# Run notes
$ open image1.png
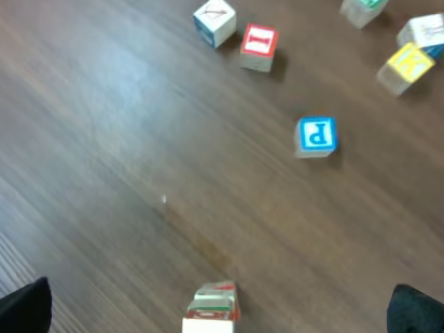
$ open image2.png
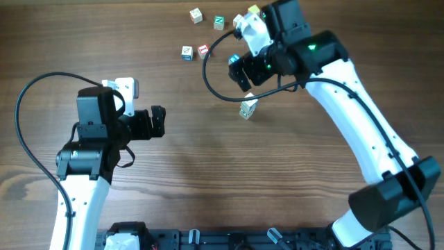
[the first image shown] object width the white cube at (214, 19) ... 1.5 inches.
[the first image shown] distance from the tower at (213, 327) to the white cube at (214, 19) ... 10.7 inches.
